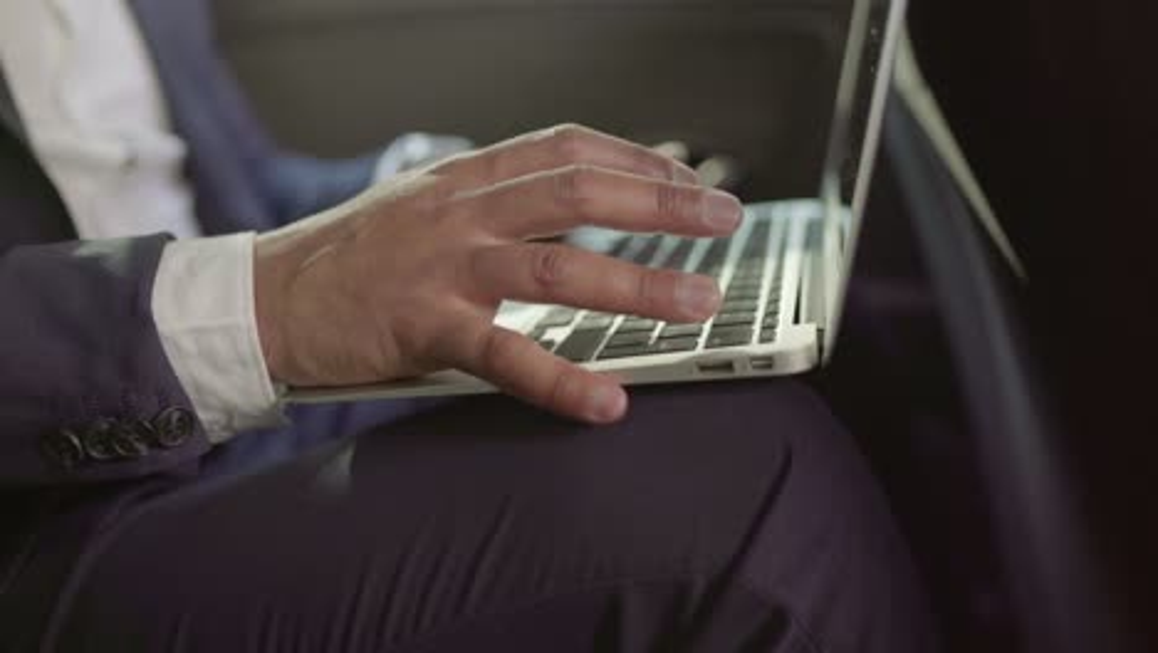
Find the distance between the white shirt cuff at (216,332) and the camera. Measure in m. Roughly is fine. Tell me briefly. I'd say 0.86 m.
